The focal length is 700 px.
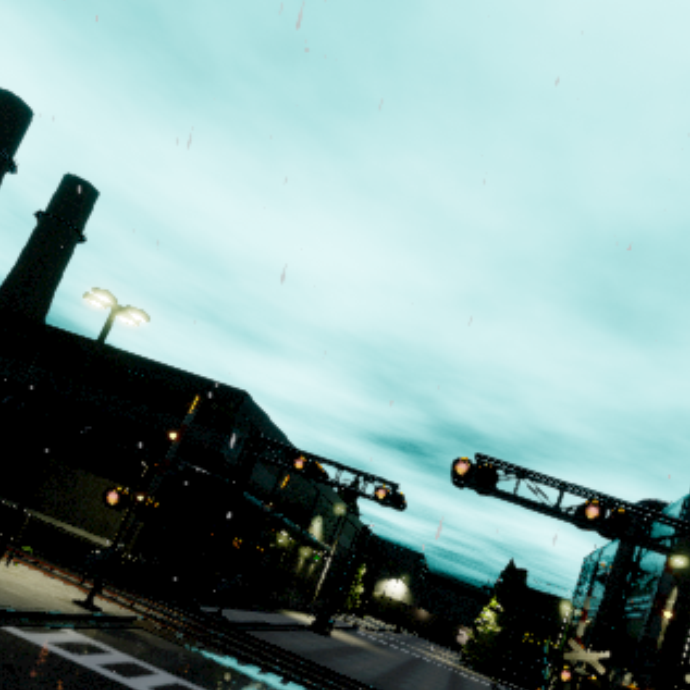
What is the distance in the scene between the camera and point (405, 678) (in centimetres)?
4010

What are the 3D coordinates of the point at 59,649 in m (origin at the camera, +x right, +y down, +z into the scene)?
(-6.76, 7.36, 15.62)

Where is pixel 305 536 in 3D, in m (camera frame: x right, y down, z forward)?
(-2.88, 14.76, 50.18)

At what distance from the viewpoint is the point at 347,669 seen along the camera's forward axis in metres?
33.1

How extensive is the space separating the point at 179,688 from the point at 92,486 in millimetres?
15895

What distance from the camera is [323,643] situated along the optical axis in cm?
4215

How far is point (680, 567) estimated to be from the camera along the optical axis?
2983 cm

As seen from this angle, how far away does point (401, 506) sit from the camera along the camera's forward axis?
30.8 meters

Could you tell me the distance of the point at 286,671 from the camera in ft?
78.4

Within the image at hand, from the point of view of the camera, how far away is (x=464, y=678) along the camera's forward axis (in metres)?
61.2

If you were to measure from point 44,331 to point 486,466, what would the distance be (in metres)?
27.9

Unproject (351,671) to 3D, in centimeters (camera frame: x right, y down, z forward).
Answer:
(35, 1678, 3292)

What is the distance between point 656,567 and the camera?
39.3 metres

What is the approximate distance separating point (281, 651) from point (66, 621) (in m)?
12.1

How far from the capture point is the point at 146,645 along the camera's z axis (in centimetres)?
2003
